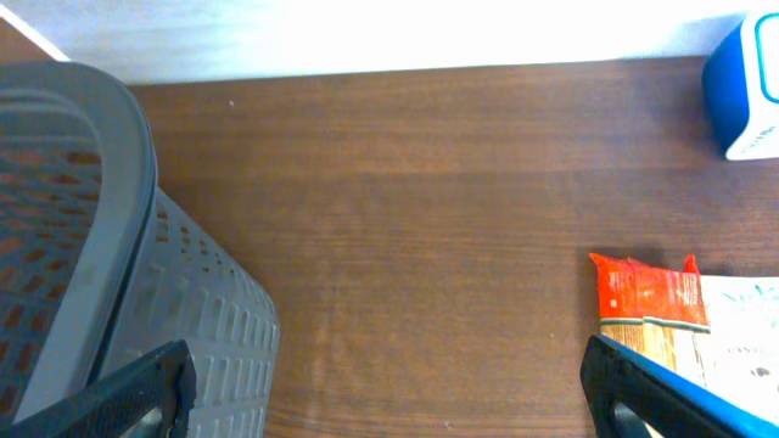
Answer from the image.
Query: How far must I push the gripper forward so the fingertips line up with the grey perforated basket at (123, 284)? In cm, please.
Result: About 4.5 cm.
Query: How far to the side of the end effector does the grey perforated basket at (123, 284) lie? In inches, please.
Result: Left: 3.8 in.
